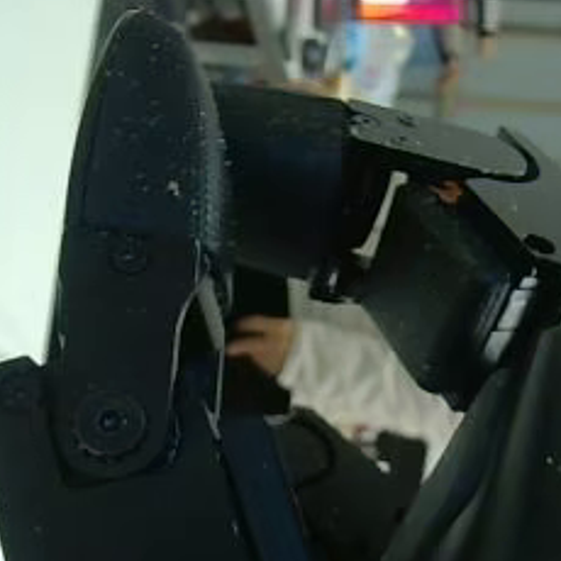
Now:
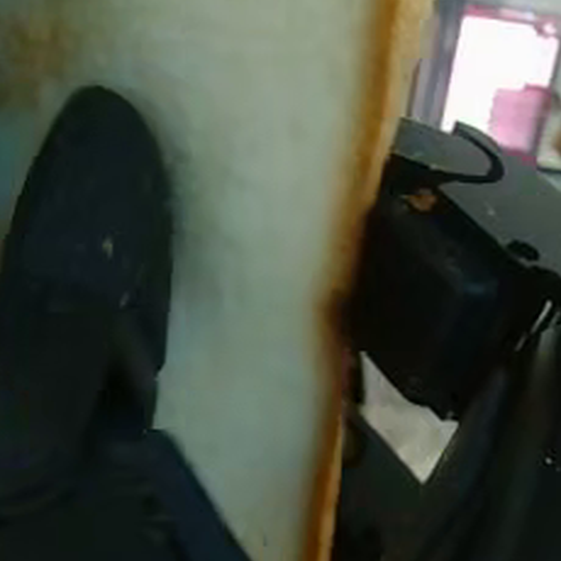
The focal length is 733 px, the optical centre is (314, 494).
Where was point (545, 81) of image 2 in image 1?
out of view
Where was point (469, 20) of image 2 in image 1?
out of view
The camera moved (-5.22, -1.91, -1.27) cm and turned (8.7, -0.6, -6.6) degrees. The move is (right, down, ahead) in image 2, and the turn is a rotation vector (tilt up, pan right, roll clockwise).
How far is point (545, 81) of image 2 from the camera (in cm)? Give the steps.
Match in image 1: out of view, so can't triangulate
Depth by eye ≈ 144.6 cm
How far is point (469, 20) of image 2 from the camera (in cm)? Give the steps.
Match in image 1: out of view, so can't triangulate
Depth by eye ≈ 135.9 cm
